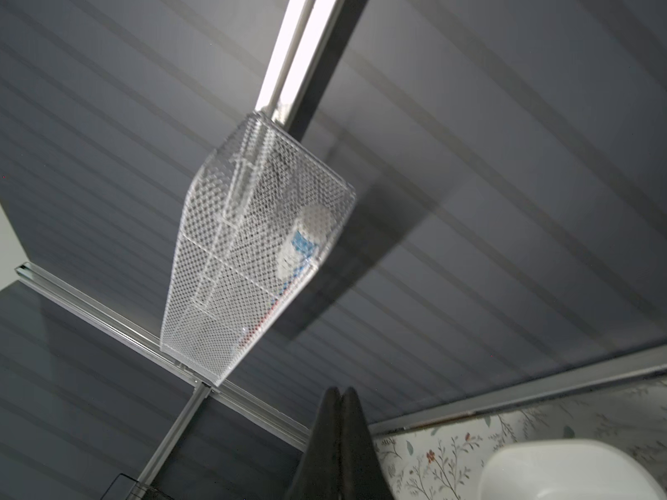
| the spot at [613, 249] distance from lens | 25.4 cm. |
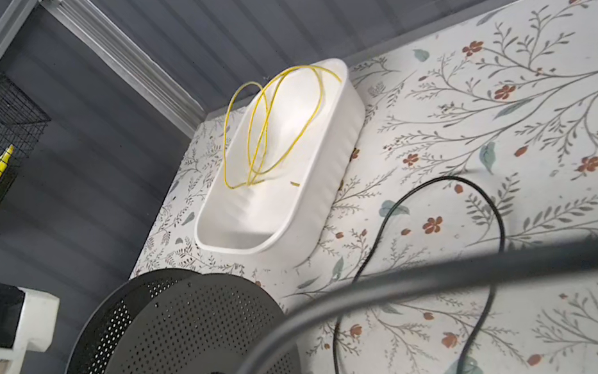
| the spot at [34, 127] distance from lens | 64.7 cm. |
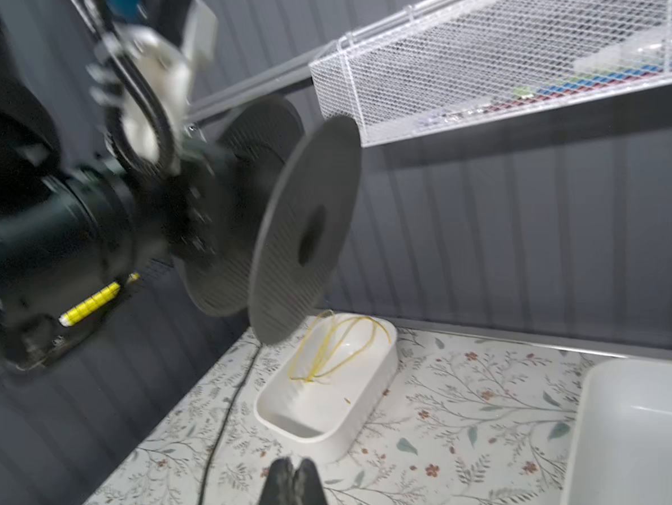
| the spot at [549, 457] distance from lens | 46.1 cm. |
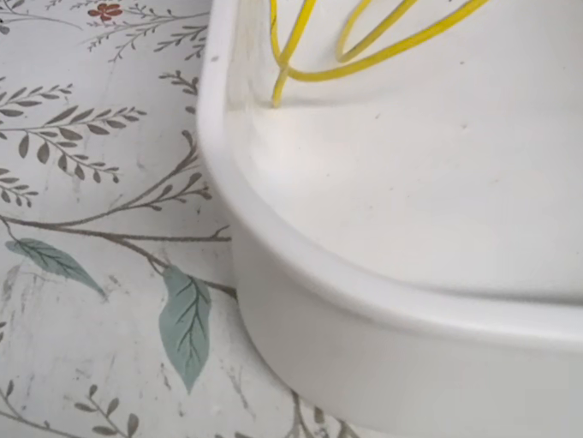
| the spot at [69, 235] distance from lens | 17.9 cm. |
